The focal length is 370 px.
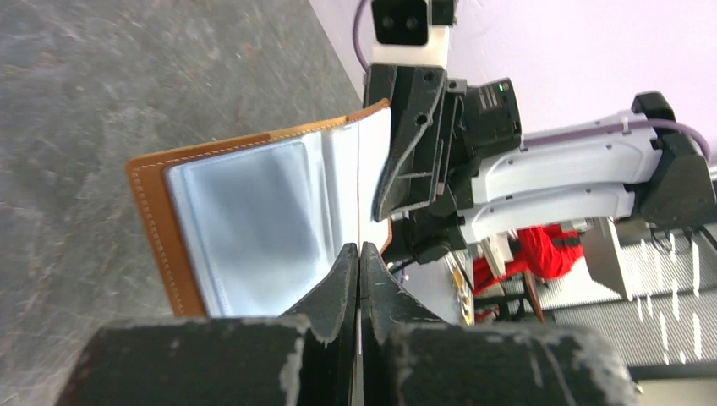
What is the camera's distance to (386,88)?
263mm

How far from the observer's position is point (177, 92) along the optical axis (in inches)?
12.34

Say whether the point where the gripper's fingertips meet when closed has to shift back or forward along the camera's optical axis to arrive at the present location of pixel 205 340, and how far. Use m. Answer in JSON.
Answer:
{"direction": "back", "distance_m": 0.117}

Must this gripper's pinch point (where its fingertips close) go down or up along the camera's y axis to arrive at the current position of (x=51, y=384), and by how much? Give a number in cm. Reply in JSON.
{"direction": "down", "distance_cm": 7.6}

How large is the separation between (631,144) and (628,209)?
0.090 meters

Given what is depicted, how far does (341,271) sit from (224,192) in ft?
0.237

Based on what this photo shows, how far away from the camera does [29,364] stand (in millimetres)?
184

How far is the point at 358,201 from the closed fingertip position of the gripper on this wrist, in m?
0.059

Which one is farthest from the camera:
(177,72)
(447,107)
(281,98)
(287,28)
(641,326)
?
(641,326)

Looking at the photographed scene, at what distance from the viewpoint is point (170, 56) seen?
1.038 feet

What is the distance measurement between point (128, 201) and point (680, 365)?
4547 mm

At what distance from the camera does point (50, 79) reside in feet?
0.744

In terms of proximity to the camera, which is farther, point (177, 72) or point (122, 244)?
point (177, 72)

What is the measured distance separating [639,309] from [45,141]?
4.663 metres

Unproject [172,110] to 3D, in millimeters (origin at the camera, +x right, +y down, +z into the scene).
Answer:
(-160, -78, 304)

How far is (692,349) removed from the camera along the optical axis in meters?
3.323

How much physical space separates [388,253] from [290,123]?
22.0cm

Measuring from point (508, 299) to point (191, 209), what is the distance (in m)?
3.766

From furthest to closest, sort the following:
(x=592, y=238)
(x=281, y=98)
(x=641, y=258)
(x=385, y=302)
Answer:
(x=641, y=258) > (x=592, y=238) > (x=281, y=98) > (x=385, y=302)

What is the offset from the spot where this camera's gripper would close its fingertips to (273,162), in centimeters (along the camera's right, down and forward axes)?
(-3.8, -3.7, 1.2)

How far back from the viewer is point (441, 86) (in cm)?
25.9

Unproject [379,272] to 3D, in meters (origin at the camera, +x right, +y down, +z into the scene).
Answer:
(0.004, 0.020, 0.106)

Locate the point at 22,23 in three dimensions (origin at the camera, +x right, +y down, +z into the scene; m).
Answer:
(-0.209, -0.110, 0.222)

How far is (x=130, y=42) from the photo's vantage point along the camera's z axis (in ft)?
0.934

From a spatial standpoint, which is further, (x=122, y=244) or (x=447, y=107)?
(x=447, y=107)

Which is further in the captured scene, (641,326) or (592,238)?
(641,326)

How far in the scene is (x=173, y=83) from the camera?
0.312 m
